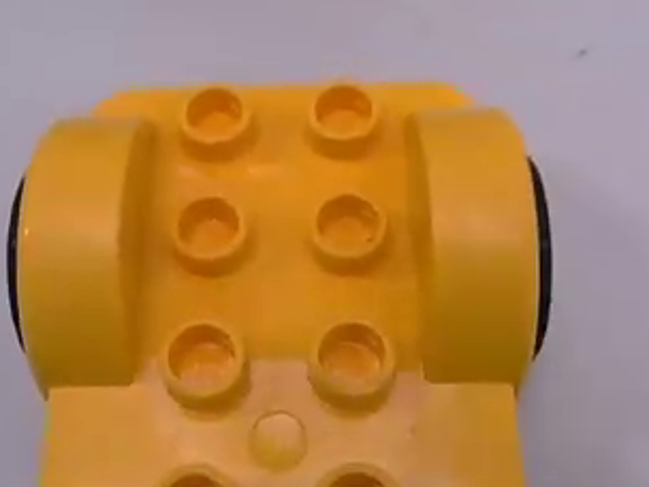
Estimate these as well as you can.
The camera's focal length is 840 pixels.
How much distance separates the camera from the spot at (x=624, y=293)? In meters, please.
0.118 meters
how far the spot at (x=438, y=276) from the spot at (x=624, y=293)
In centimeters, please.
4.3 centimeters
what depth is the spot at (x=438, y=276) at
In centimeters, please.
8.8 centimeters
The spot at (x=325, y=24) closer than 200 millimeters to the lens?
yes
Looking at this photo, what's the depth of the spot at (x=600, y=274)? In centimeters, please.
11.9 centimeters
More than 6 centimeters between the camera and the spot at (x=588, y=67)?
yes
